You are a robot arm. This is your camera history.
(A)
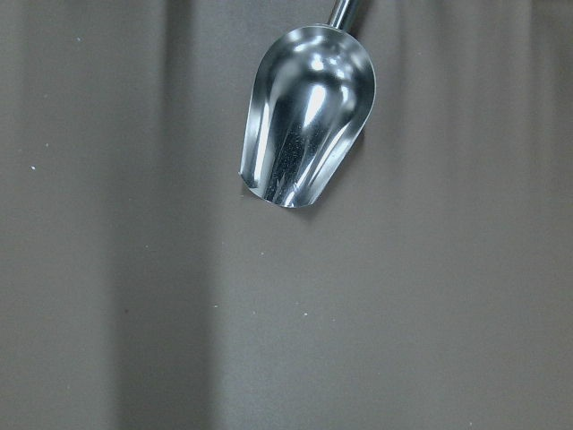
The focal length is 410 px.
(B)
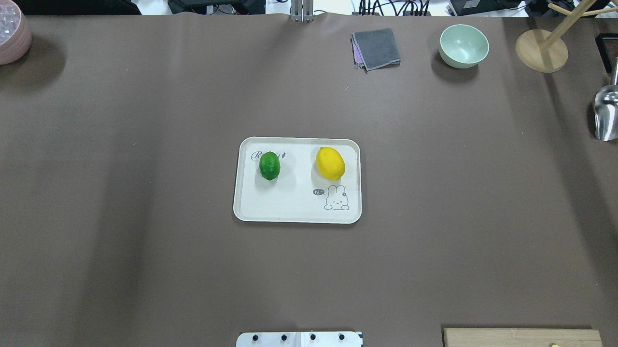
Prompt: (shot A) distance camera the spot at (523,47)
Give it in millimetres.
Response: about 382 mm

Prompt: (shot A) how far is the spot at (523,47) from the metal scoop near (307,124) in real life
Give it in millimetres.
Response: about 220 mm

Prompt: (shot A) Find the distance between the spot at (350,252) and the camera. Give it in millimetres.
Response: about 379 mm

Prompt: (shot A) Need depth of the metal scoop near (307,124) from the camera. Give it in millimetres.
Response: about 348 mm

